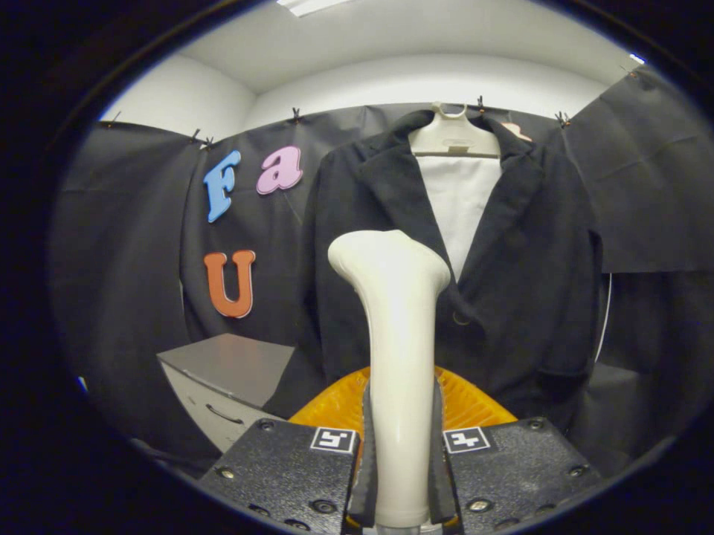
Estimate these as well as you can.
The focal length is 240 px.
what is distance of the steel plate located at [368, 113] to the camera I can't find the steel plate in this picture.
